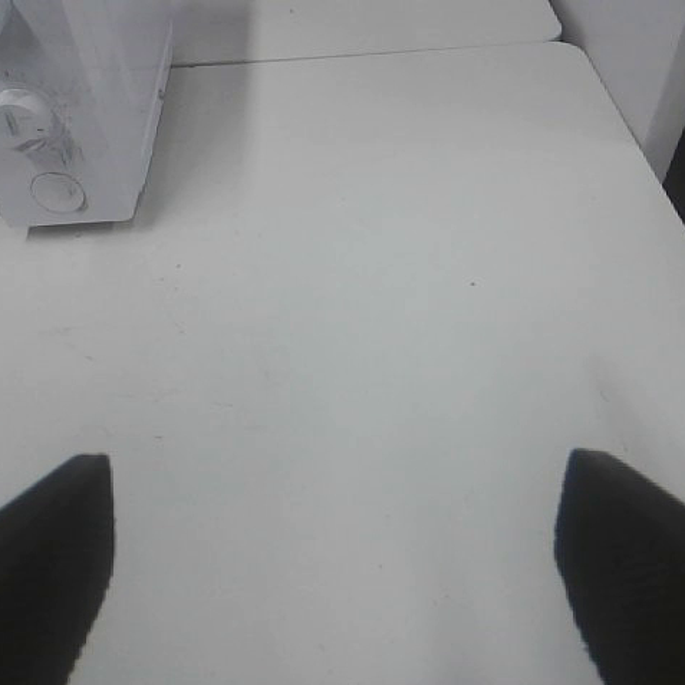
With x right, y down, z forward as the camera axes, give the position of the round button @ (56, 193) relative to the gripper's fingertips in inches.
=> (-7.7, -4.6, 15.2)
